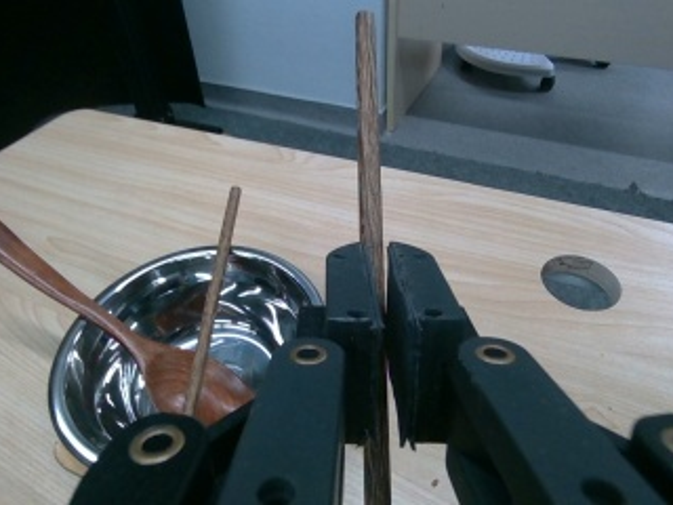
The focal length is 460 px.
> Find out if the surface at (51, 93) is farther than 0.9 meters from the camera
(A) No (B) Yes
B
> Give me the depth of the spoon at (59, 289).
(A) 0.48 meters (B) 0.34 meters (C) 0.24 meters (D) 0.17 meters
C
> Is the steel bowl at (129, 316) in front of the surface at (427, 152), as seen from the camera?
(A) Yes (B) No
A
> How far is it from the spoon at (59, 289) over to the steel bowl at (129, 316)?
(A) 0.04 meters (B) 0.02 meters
A
